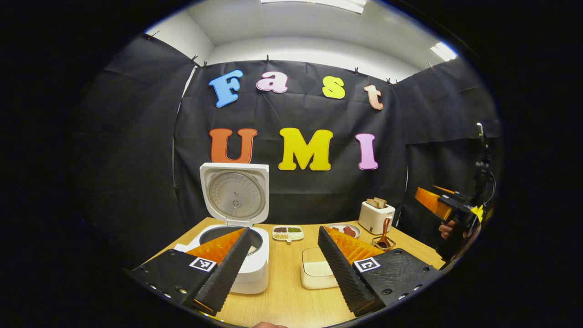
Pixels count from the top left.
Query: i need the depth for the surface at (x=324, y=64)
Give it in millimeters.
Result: 891 millimeters.
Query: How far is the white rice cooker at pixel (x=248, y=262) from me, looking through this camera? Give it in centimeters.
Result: 23.2 centimeters.
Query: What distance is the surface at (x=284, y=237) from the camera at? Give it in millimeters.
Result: 615 millimeters.
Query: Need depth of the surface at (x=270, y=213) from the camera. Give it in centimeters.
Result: 85.5 centimeters.
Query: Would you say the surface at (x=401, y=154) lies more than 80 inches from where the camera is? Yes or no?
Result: No.
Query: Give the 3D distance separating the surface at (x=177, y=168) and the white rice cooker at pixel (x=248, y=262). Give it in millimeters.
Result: 846 millimeters.
